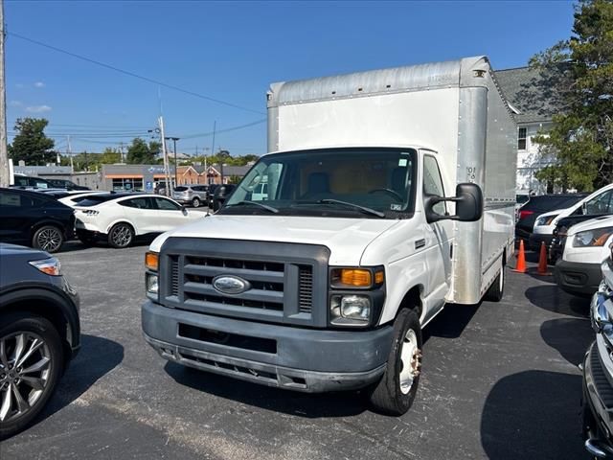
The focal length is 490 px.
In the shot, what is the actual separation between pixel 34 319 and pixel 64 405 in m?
0.80

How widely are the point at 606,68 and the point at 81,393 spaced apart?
22639 mm

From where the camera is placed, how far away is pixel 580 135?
71.3 ft

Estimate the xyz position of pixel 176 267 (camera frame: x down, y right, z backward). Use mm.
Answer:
(279, -956, -3611)

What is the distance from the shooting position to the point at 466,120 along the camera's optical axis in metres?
4.84

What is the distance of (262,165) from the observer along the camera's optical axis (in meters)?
5.00

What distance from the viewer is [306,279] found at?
3.14 meters

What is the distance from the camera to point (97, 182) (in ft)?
242

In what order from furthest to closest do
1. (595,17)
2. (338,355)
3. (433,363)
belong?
(595,17) → (433,363) → (338,355)

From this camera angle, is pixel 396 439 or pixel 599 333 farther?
pixel 396 439

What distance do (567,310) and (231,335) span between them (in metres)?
5.54

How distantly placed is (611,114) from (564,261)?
738 inches

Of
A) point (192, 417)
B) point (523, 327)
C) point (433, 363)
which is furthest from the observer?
point (523, 327)

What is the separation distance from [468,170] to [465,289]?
1.21 m

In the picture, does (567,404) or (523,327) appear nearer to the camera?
(567,404)

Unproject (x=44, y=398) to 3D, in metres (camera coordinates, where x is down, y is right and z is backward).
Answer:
(1.22, -1.90, -3.56)

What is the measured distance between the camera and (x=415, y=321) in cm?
374

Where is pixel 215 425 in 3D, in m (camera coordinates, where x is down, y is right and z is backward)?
(1.42, -0.66, -3.55)

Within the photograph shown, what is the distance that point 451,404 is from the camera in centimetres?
393

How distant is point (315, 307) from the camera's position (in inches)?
122

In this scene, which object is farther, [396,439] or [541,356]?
[541,356]

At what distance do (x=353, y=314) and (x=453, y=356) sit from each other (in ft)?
7.90

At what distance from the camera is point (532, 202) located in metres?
13.5
